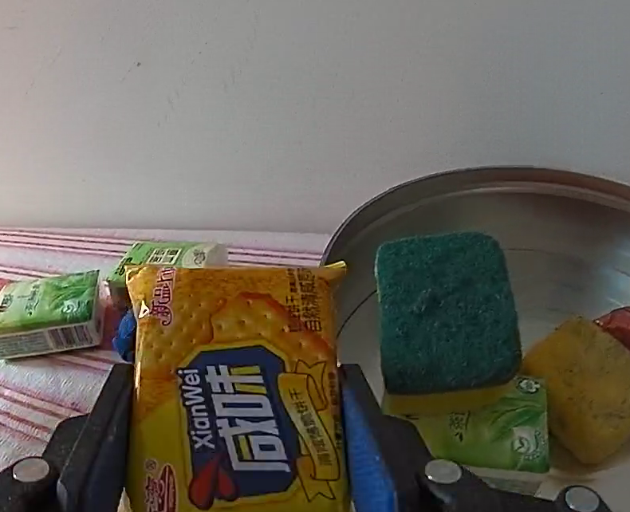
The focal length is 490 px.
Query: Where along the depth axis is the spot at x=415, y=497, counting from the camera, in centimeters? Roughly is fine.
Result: 8 cm
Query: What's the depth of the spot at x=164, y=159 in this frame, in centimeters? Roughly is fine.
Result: 38 cm
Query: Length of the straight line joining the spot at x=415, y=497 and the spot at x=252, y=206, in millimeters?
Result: 328 mm
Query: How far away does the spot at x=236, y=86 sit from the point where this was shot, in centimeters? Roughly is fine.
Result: 34 cm
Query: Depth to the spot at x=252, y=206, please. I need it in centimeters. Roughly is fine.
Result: 39 cm
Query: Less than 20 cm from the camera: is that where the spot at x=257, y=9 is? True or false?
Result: false
